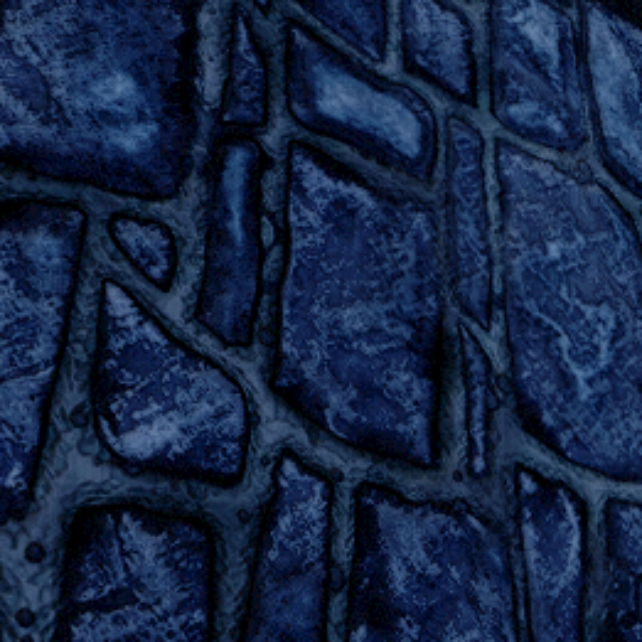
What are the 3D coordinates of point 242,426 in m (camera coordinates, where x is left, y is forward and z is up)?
(0.14, 1.39, -0.19)

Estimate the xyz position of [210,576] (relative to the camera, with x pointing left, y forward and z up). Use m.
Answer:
(0.18, 1.20, -0.41)

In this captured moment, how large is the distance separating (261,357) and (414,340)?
41cm

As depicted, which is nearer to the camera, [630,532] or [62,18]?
[62,18]

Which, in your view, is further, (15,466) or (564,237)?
(564,237)

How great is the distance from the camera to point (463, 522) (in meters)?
1.56

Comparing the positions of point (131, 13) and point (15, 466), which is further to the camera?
point (131, 13)

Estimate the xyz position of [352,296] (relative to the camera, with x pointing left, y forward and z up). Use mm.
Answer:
(-65, 1712, 36)

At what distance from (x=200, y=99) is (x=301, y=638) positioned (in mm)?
1110

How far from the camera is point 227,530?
126 centimetres

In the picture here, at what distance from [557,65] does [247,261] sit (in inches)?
63.2

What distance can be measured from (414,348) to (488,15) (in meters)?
1.34

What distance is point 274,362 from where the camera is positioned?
150 centimetres

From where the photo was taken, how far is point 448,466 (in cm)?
162

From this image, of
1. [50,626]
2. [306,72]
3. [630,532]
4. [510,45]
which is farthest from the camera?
[510,45]

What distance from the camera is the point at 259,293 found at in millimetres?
1569

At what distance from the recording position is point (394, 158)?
2.03 metres

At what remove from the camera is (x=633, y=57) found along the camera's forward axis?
3.13 metres

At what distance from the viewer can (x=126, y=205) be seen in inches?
59.0

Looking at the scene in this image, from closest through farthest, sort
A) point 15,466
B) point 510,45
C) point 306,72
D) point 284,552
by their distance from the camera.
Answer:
point 15,466
point 284,552
point 306,72
point 510,45

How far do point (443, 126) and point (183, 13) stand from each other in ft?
2.39

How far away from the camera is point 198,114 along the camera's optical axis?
1723 millimetres

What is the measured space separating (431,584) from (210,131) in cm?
101
